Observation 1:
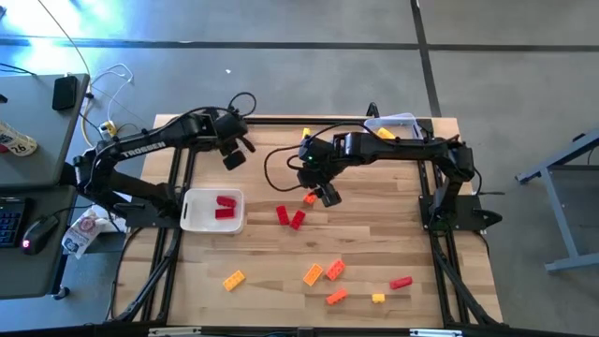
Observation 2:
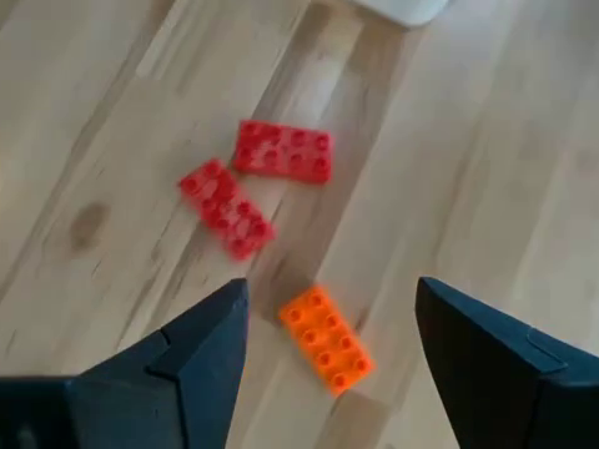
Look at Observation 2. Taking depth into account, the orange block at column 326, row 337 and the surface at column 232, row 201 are 104 mm apart.
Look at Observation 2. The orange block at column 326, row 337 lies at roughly 251 mm from the camera.
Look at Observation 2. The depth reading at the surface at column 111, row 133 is 273 mm.
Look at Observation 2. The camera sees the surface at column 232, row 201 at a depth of 259 mm.
